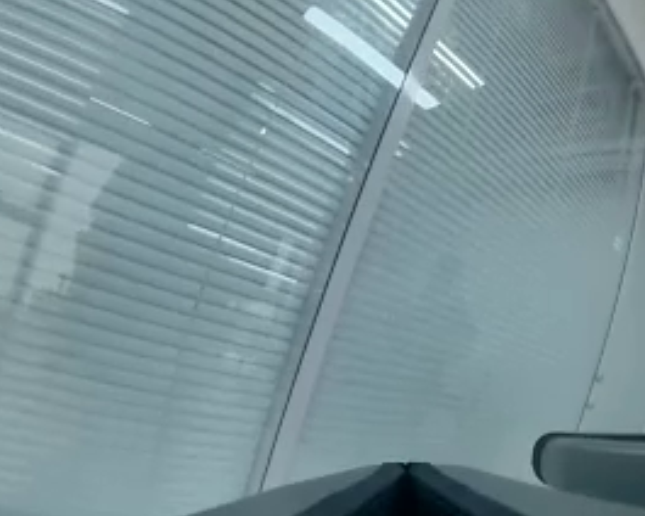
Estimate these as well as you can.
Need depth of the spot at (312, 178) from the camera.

54.1 centimeters

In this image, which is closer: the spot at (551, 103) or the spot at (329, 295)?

the spot at (329, 295)

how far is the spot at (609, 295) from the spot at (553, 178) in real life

54.0 centimeters

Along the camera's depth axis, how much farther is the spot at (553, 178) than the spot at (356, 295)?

21.7 centimeters

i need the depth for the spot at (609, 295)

99.4 centimeters

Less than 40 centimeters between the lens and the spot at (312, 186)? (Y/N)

N

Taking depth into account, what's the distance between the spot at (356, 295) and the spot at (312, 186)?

18.5 centimeters

